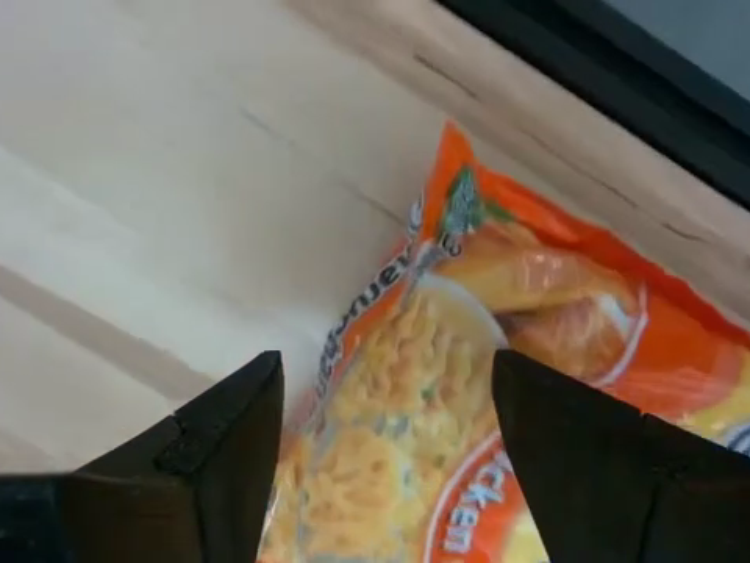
how much further forward from the fingertips to the orange Maruchan chicken packet at x=425, y=383
13 mm
For a straight-on approach to the orange Maruchan chicken packet at x=425, y=383, what lateral and vertical repositioning does the gripper need first?
right 10 mm, then down 10 mm
